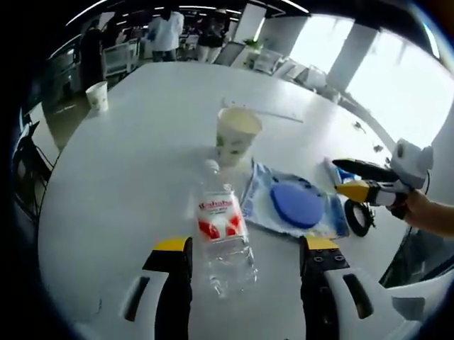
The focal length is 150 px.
[request] which direction does the blue disc at (299, 205) have to move sideways to be centered in the pic?
A. right
B. left
[reply] B. left
[request] How does the paper cup at (238, 124) compare with the bottle at (229, 258) in distance from the camera? Select farther or closer.
A. farther
B. closer
[reply] A. farther
[request] To get to the blue disc at (299, 205), must the bottle at (229, 258) move right or left in the picture?
A. left
B. right
[reply] B. right
[request] With the blue disc at (299, 205) as the destination, does the bottle at (229, 258) travel closer to the camera or farther from the camera?
A. closer
B. farther
[reply] B. farther
[request] Would the paper cup at (238, 124) turn out too wide for fingers spreading to 6 inches?
A. Yes
B. No
[reply] B. No
[request] Moving the blue disc at (299, 205) toward the paper cup at (238, 124): up or down, as seen in the picture?
A. up
B. down
[reply] A. up
